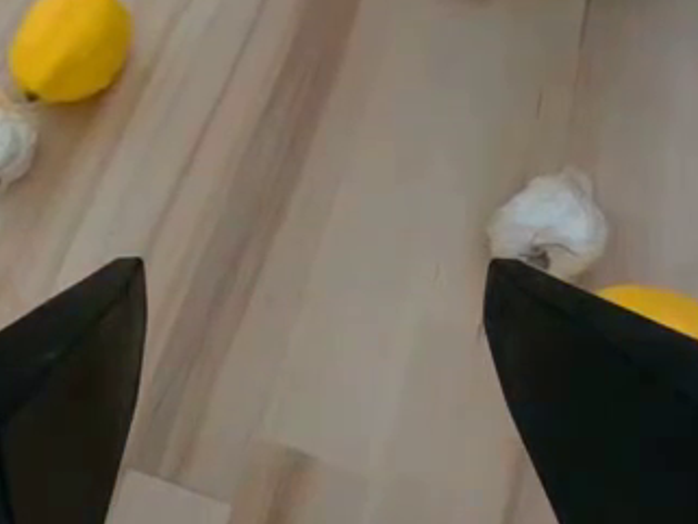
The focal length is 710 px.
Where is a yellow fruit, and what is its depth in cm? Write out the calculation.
Location: (70, 46)
Opposite edges: (32, 6), (109, 83)
Size in pixels = sqrt((109 - 32)^2 + (83 - 6)^2) = 109 px
Physical size ≈ 4.8 cm
Depth = focal length * physical size / size in pixels = 710 * 4.8 / 109 = 31.3 cm
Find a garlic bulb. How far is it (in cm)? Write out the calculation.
Location: (549, 231)
Opposite edges: (520, 193), (586, 269)
Size in pixels = sqrt((586 - 520)^2 + (269 - 193)^2) = 101 px
Physical size ≈ 3.7 cm
Depth = focal length * physical size / size in pixels = 710 * 3.7 / 101 = 26.0 cm
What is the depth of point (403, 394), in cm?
27.2
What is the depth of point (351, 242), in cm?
30.5
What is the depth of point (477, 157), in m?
0.32
